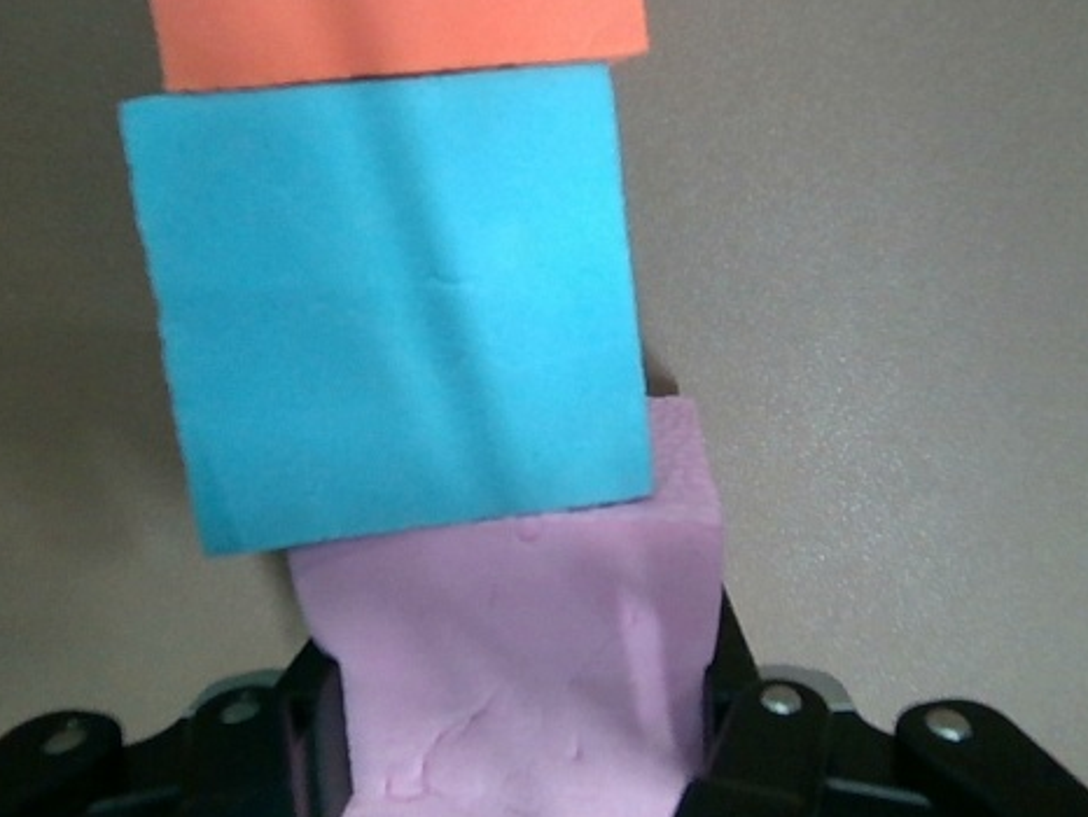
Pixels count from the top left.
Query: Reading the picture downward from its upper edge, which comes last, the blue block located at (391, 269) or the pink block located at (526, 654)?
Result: the pink block
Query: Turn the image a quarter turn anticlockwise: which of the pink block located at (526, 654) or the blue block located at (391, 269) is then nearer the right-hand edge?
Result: the pink block
